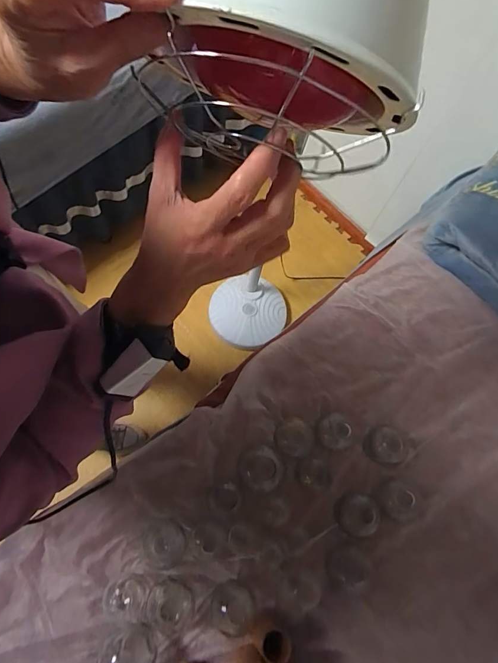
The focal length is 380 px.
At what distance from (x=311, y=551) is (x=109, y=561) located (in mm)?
322

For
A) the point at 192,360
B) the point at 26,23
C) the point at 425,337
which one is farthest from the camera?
the point at 192,360

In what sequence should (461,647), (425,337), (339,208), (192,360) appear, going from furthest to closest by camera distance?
(339,208) > (192,360) > (425,337) > (461,647)

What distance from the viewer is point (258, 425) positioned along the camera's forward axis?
2.287ft

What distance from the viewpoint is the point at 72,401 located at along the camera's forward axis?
31.2 cm

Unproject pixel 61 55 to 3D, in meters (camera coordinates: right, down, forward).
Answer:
(-0.101, -0.148, 0.200)

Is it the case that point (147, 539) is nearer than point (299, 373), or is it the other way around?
point (147, 539)

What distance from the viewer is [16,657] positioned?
1.798 ft

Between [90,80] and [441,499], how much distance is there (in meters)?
0.76

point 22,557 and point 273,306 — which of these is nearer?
point 22,557

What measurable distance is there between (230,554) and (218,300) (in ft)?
2.95

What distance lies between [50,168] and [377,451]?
41.19 inches

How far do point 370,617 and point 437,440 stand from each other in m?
0.31

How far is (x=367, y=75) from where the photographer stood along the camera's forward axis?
19.0 cm

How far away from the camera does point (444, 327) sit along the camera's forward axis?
80.6 centimetres

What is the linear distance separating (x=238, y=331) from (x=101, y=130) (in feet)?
2.43

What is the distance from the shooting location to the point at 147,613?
564 mm

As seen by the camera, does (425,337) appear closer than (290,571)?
No

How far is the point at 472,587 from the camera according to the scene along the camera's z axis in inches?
24.54

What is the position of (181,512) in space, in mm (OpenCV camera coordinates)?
(-113, 297, 622)

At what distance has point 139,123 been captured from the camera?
1143 mm

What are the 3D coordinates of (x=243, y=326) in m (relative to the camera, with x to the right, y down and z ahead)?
(-0.021, -0.019, 1.364)

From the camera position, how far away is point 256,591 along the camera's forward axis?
59.5 centimetres
